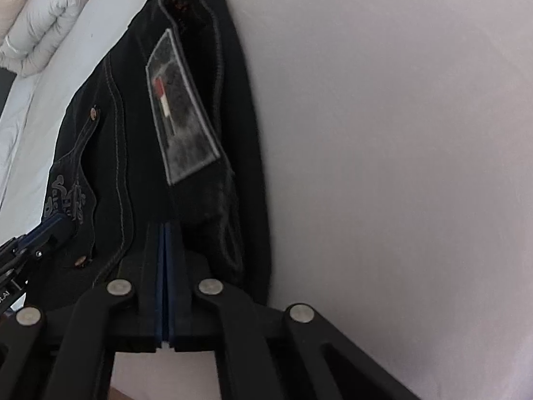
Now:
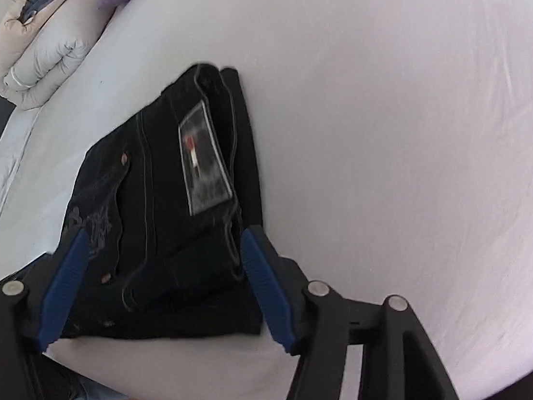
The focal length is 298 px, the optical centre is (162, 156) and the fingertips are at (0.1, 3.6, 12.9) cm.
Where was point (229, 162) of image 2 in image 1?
[213, 109]
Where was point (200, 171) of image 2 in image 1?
[174, 123]
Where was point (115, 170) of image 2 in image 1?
[87, 128]
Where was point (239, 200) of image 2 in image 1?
[231, 161]
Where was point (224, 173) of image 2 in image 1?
[205, 125]
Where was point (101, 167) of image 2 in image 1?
[76, 126]
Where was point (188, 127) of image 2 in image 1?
[156, 65]
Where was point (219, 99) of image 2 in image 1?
[202, 27]
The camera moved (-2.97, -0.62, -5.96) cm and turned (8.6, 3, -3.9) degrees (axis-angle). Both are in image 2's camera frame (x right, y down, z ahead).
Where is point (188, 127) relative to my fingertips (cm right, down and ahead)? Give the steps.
In image 1: (156, 65)
Lens distortion: small
Corrected for the turn = (156, 65) rotated by (-8.6, -3, 3.9) degrees = (145, 111)
Disparity in x = 145 - 188 = -43 px
Pixels from centre = 145 - 162 = -17 px
Depth = (focal length * move right - pixels from centre * move ahead) / disparity = (298 * (-2.97) - (-17) * (-5.96)) / (-43) = (-885.06 - 101.32) / (-43) = -986.38 / (-43) = 22.9 cm
Right of the camera = (x - centre x) * depth / focal length = (188 - 162) * 22.9 / 298 = 2.0 cm
Down from the camera = (y - centre y) * depth / focal length = (127 - 156) * 22.9 / 298 = -2.2 cm
Offset = (right, down, depth) - fingertips = (2.0, -2.2, 22.9) - (0.1, 3.6, 12.9) = (1.9, -5.8, 10.0) cm
Is that point where the fingertips would close? no
